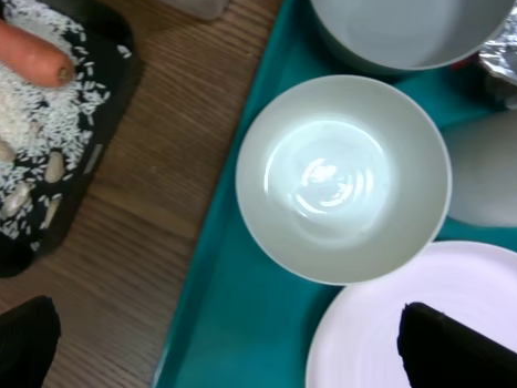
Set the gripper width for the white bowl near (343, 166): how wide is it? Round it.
12 centimetres, roughly.
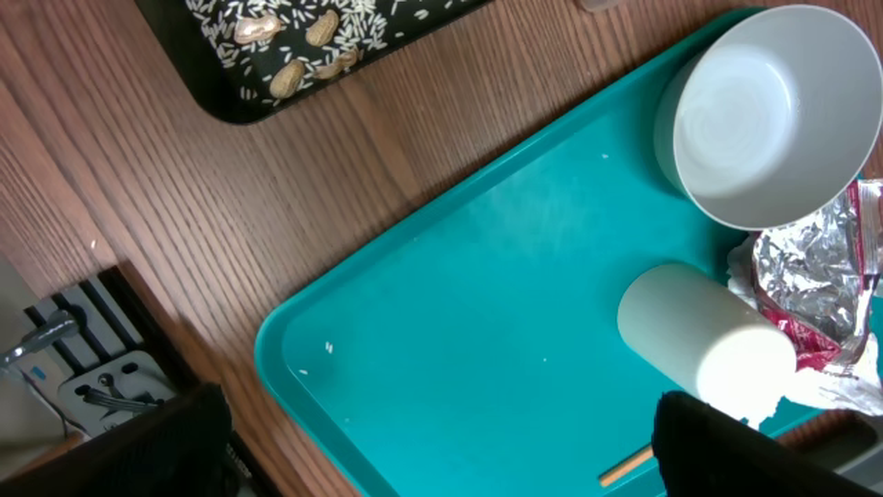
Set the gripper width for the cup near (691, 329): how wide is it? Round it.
6 centimetres, roughly.
